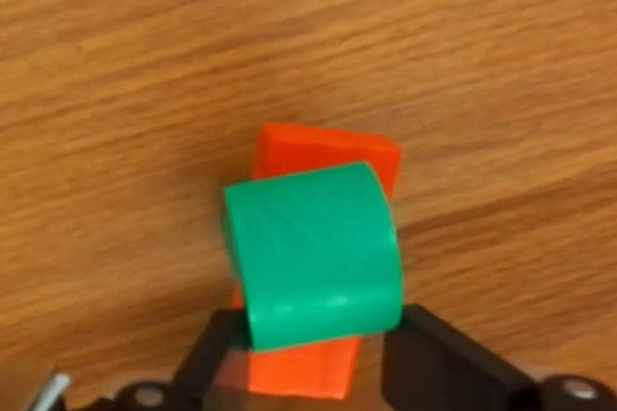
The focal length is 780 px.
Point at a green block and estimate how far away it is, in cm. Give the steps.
Pixel: (316, 253)
Opposite edges: (299, 174), (329, 339)
Span in pixels = √((329 - 299)² + (339 - 174)²) = 168 px
Real span ≈ 3.4 cm
Depth = focal length · real span / span in pixels = 780 · 3.4 / 168 = 15.8 cm
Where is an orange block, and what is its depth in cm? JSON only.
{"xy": [304, 371], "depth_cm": 18.4}
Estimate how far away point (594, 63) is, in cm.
21.0
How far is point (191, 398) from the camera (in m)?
0.126
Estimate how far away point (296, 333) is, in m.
0.153
